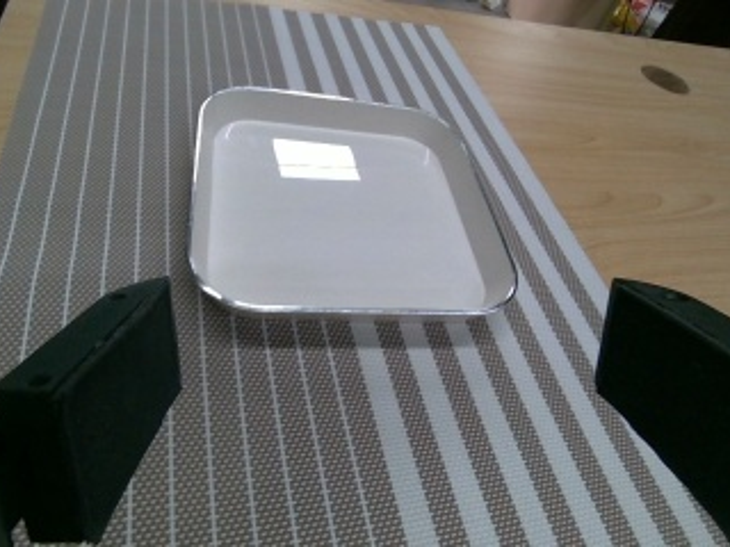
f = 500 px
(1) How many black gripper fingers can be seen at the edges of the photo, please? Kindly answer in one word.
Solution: Two
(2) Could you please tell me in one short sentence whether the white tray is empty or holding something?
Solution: The white tray is empty.
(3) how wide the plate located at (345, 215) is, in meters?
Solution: ~0.156 m
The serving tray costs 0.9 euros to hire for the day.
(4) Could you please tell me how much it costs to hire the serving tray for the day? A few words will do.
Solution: 0.9 euros
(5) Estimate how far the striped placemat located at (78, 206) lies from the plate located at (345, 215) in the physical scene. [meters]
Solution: ~0.127 m
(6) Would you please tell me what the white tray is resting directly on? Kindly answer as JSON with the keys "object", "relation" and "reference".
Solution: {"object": "white tray", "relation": "on", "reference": "striped placemat"}
